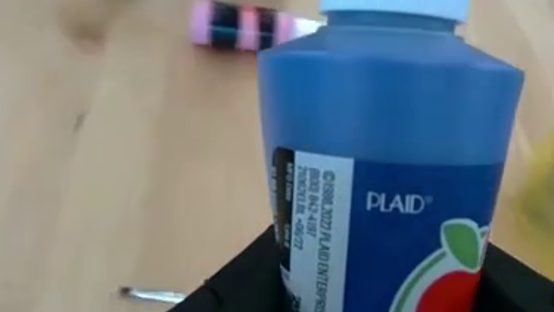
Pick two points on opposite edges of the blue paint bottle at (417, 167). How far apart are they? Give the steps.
Real span ≈ 3.9 cm
Edge pixels: (267, 167), (503, 167)
Span in pixels = 503 − 267 = 236 px
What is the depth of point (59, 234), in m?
0.270
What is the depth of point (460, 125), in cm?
7.0
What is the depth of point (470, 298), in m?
0.080
